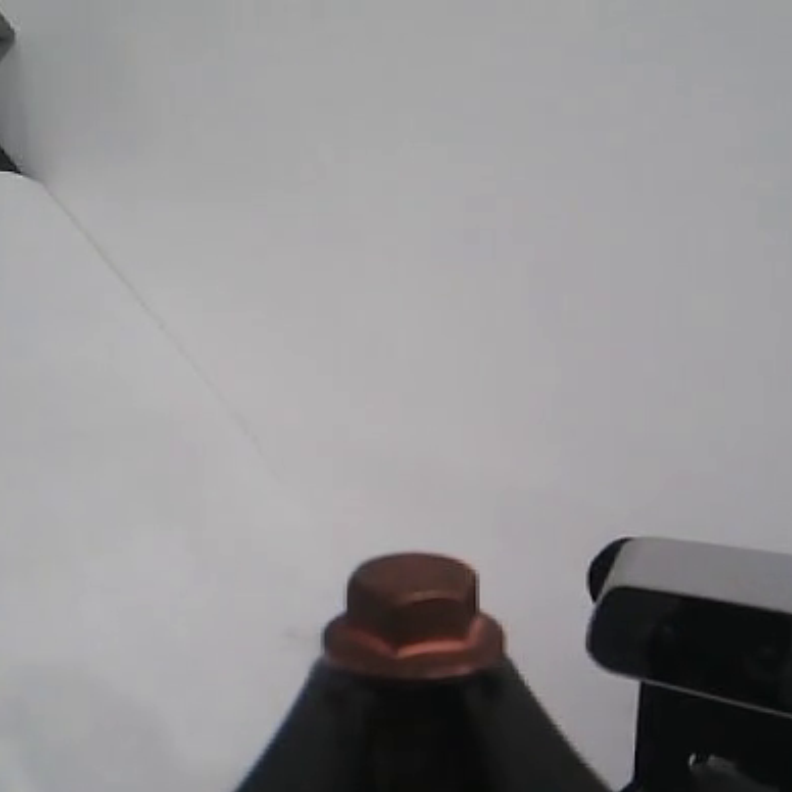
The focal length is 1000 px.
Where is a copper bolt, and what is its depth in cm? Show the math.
Pixel: (413, 623)
Opposite edges: (339, 616), (488, 616)
Apparent span = 488 - 339 = 149 px
True span ~ 1.6 cm
Depth = focal length * true span / apparent span = 1000 * 1.6 / 149 = 10.7 cm
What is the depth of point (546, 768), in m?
0.09
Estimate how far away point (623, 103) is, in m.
0.61
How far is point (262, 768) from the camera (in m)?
0.09
